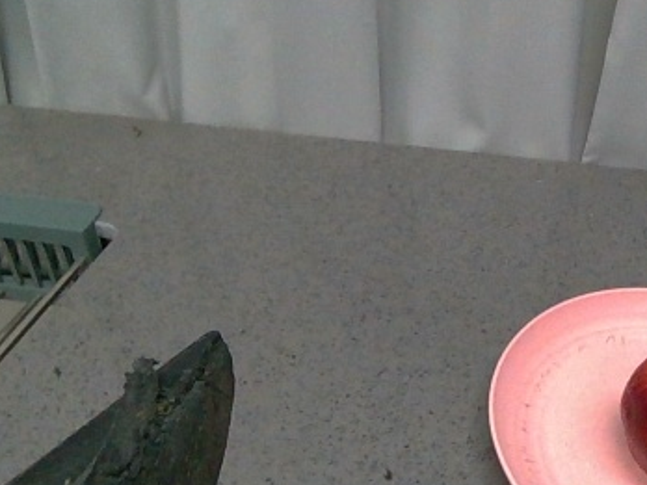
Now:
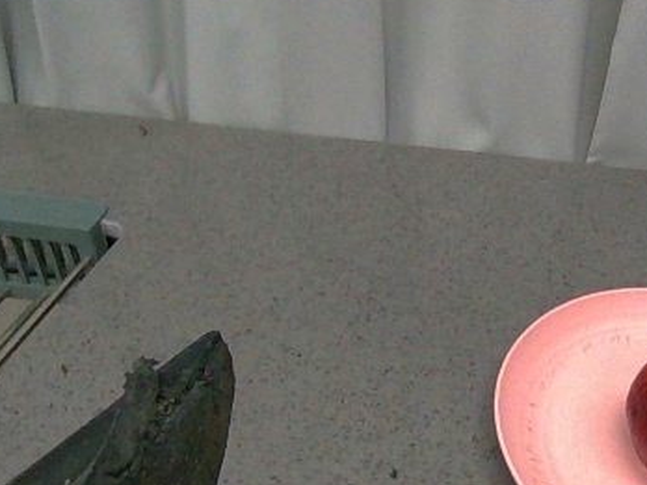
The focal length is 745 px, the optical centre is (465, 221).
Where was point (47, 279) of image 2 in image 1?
[41, 281]
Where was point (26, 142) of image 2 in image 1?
[20, 143]
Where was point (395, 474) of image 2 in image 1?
[389, 476]
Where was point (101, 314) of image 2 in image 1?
[94, 316]
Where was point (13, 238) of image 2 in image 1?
[7, 240]
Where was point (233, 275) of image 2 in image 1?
[227, 277]
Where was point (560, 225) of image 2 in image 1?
[555, 225]
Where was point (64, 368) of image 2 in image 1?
[57, 371]
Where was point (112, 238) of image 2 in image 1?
[106, 240]
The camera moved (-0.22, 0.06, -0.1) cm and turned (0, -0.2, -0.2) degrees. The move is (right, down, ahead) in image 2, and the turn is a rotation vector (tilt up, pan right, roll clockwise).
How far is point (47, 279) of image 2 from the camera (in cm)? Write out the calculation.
Same point in image 1: (41, 281)
Lens distortion: small
With the camera's turn undone = (41, 281) rotated by (0, 0.2, 0.2) degrees = (44, 279)
Shift in x = 44 − 47 = -3 px, too small to triangulate
Depth by eye ≈ 64.6 cm
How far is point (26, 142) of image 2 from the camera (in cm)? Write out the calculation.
Same point in image 1: (20, 143)
Lens distortion: small
With the camera's turn undone = (20, 143) rotated by (0, 0.2, 0.2) degrees = (24, 142)
Shift in x = 24 − 26 = -2 px, too small to triangulate
Depth by eye ≈ 71.9 cm
